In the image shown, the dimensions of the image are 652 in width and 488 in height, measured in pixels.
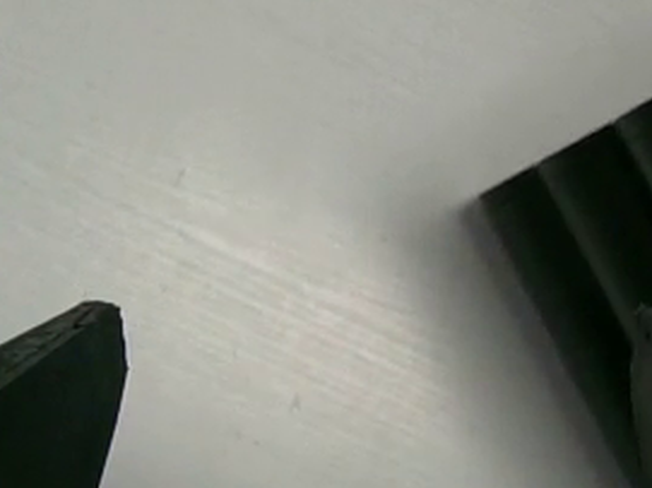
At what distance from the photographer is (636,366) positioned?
5.72 inches

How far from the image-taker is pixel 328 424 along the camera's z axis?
0.395m

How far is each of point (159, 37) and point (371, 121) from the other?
0.320ft

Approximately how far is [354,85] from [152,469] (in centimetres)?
18.3

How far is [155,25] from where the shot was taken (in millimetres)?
407

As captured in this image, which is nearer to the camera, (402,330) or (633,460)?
(633,460)

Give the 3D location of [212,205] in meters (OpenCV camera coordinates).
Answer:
(-0.046, -0.016, 0.399)

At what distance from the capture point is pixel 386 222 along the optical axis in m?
0.414

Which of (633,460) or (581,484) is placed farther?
(581,484)

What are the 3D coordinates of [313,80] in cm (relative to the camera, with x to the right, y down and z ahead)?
(-0.5, -7.2, 41.8)

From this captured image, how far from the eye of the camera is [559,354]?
398 millimetres

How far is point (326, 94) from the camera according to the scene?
0.418 meters

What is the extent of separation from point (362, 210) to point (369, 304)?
1.61 inches

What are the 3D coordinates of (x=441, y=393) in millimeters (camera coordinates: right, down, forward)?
(50, 64, 407)

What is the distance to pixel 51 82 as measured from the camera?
0.393m

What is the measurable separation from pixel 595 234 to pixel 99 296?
0.194 meters

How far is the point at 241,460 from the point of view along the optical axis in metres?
0.385

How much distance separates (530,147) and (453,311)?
8.6cm

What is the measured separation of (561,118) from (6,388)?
370 millimetres

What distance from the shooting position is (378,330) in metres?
0.405
